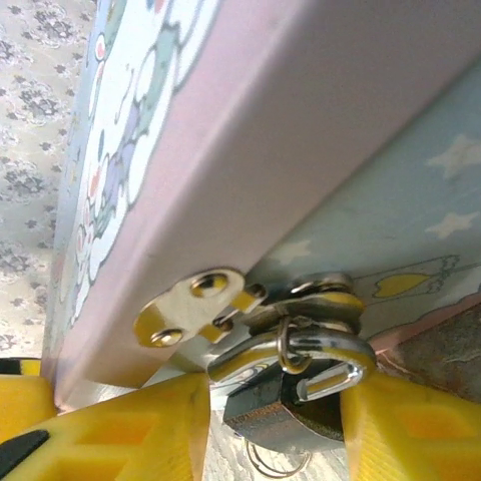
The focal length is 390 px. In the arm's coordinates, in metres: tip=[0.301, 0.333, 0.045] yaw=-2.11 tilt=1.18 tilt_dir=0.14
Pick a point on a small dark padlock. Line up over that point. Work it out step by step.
Small dark padlock: pixel (281, 421)
Where the gripper would land: (276, 389)
Gap right in the picture ≈ 0.001 m
Gap up in the picture ≈ -0.008 m
Picture right, in the arm's axes = (cos(yaw), sin(yaw)) = (cos(-2.11), sin(-2.11)) = (-0.513, -0.858)
Picture up, in the arm's axes = (-sin(yaw), cos(yaw)) = (0.858, -0.513)
Move = gap right * picture right + gap up * picture up = 0.001 * (-0.513, -0.858) + (-0.008) * (0.858, -0.513) = (-0.007, 0.003) m
Goal = tip + move = (0.301, 0.333) + (-0.007, 0.003) = (0.294, 0.336) m
Length of the move = sqrt((-0.007)^2 + 0.003^2) = 0.008 m
Lined up already (within 0.02 m)? 0.008 < 0.02, so yes
